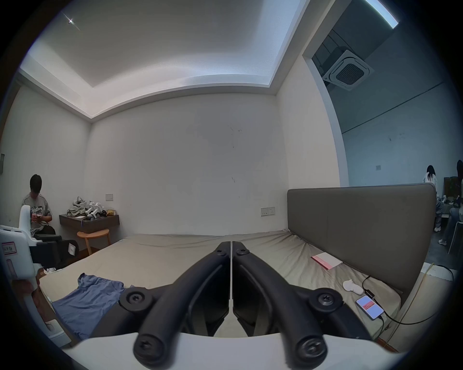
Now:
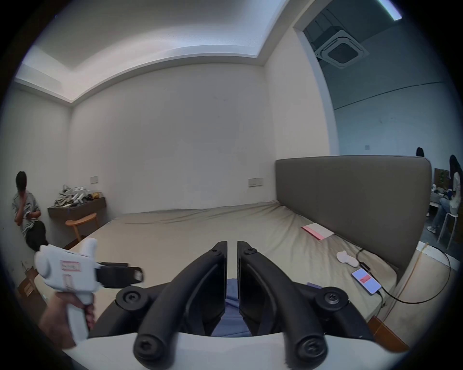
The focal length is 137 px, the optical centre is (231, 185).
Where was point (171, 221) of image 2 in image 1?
[183, 246]
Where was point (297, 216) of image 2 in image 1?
[307, 245]
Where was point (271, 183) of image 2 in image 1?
[283, 212]
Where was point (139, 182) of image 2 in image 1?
[153, 205]
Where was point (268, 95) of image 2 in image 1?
[280, 125]
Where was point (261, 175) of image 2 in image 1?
[273, 204]
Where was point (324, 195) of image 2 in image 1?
[334, 225]
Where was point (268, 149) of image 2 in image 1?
[280, 179]
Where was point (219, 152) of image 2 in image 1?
[232, 182]
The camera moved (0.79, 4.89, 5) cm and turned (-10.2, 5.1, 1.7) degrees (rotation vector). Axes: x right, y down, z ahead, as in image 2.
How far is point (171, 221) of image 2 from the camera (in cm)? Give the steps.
Match in image 1: (183, 246)
Lens distortion: too large to triangulate
Estimated depth ≈ 116.9 cm
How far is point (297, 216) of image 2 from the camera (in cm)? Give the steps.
Match in image 1: (307, 245)
Lens distortion: too large to triangulate
Estimated depth ≈ 110.3 cm
